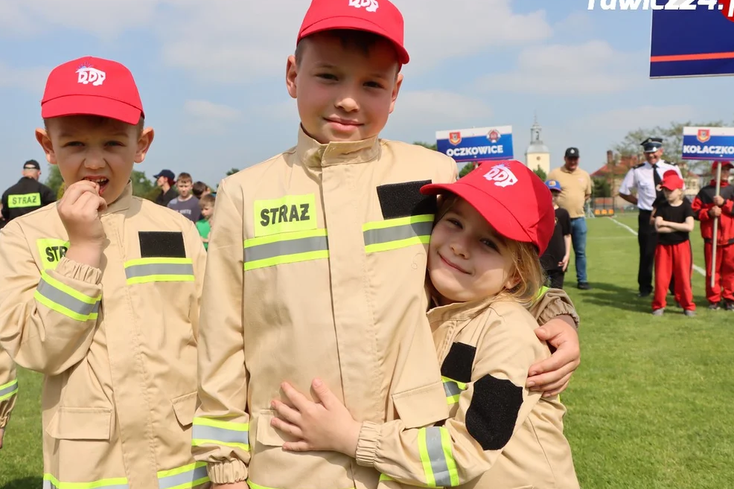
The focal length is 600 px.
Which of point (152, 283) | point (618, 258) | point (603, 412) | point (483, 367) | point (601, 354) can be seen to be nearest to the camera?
point (483, 367)

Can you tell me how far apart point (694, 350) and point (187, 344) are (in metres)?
6.36

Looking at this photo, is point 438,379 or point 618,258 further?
point 618,258

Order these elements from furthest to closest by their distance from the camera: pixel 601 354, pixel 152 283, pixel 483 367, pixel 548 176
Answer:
pixel 548 176
pixel 601 354
pixel 152 283
pixel 483 367

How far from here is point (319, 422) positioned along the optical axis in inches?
59.5

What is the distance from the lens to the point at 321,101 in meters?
1.66

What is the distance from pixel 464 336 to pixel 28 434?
468 cm

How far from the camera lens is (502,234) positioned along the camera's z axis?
1.73 metres

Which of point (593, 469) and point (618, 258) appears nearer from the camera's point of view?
point (593, 469)

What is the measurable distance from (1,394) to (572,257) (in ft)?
61.8

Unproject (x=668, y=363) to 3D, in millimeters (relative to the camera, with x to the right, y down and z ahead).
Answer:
(3123, 1232, 6257)

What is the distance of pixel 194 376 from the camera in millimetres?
2005

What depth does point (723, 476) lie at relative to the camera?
383cm

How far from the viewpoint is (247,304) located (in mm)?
1665

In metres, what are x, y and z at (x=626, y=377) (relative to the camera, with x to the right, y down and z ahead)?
(2.51, 1.29, 5.85)

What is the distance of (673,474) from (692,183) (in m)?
72.4

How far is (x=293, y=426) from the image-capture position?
1.56 meters

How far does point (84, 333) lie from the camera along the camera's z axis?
6.04 ft

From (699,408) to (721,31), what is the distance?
306cm

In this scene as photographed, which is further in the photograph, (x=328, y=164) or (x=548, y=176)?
(x=548, y=176)

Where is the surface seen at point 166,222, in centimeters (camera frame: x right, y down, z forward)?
(-72, -8, 218)

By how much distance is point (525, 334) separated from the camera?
1666 millimetres

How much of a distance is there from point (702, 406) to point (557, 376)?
4.09m
